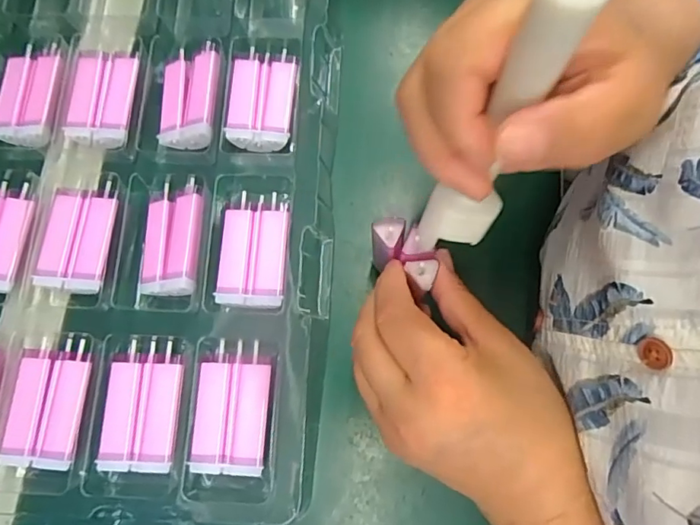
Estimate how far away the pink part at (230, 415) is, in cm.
28.1
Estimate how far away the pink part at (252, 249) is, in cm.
30.9
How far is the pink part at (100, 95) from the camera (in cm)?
33.5
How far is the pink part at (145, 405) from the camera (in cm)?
28.5
